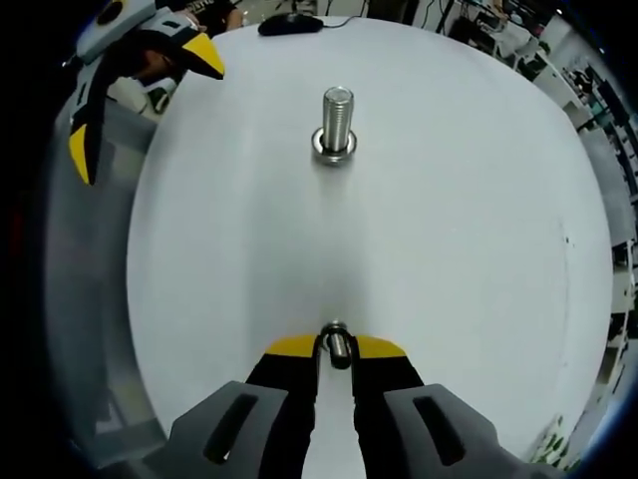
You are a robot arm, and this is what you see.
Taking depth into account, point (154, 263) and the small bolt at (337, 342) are 17.8 centimetres apart.
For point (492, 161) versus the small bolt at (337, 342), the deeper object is point (492, 161).
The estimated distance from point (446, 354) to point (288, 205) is 18.1 centimetres.
